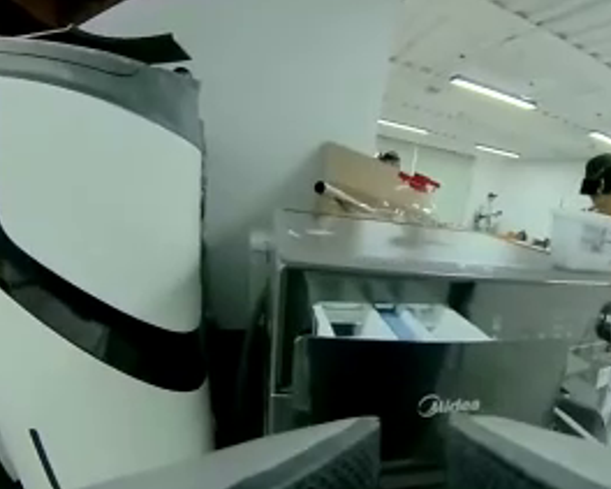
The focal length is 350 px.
I want to know how far pixel <547, 17> is from the camera. (in m) Round it.
2.0

How much more remote from the camera is pixel <521, 223> than pixel <253, 221> (m)? Round it.
3.4

Need the farther of pixel <570, 8> and pixel <503, 59> from the camera.
pixel <503, 59>

Camera-to-pixel <514, 133> range (m)? Round it.
4.7

What is the distance between the camera and pixel <433, 84> (m)? Round it.
3.9

If I drew a straight line from pixel <514, 133> to pixel <433, 84>, how long would it be (m)? Round it.
1.9

Give me the direct distance from pixel <570, 8> to pixel <253, 221>. (in m) Round it.
2.6

